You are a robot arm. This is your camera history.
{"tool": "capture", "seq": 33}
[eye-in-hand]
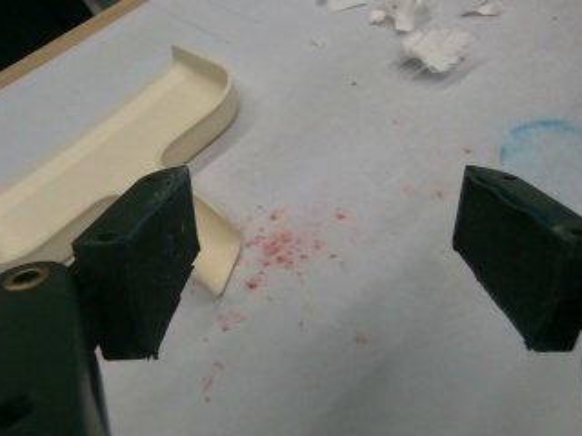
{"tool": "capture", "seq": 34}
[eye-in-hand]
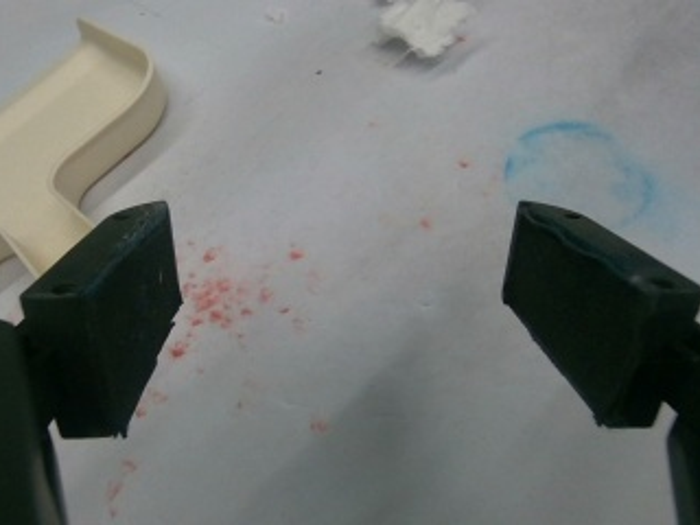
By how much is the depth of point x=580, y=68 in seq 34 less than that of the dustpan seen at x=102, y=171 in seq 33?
2.3 in
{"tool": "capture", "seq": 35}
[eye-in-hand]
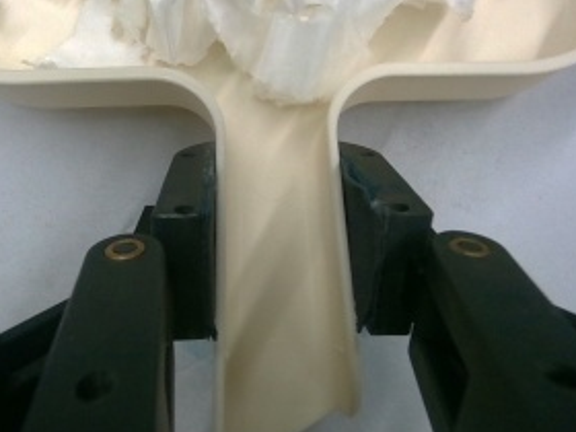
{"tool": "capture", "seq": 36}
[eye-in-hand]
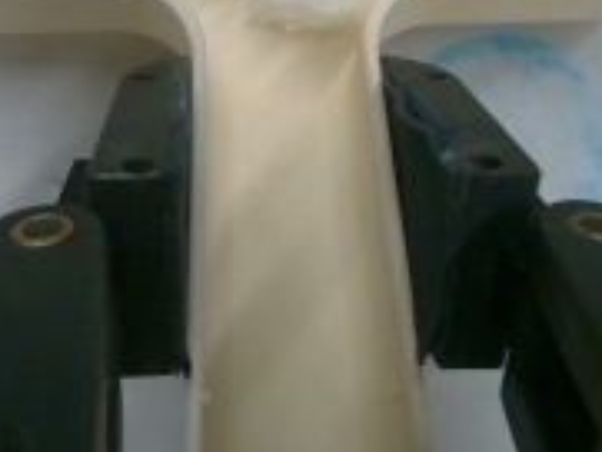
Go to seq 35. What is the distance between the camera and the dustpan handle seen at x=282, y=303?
approximately 3.9 in
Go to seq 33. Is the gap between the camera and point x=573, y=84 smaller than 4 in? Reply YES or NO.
NO
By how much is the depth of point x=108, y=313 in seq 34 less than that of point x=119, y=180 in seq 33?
6.5 in
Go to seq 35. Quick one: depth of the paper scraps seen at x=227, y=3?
approximately 3.8 in
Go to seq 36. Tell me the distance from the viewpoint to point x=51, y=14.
approximately 3.9 in
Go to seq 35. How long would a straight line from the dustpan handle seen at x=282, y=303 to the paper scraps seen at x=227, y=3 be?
approximately 2.7 in
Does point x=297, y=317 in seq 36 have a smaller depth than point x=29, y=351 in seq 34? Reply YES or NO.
NO
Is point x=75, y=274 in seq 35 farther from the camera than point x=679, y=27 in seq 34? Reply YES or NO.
NO
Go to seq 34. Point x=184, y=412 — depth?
approximately 5.6 in
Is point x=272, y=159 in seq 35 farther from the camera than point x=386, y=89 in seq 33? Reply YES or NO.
NO
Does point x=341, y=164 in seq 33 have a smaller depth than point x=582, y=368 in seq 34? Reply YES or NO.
NO
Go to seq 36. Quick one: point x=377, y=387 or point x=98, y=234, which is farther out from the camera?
point x=377, y=387
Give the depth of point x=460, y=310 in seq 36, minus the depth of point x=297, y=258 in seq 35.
-0.9 in
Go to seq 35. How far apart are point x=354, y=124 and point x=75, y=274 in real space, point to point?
approximately 3.2 in
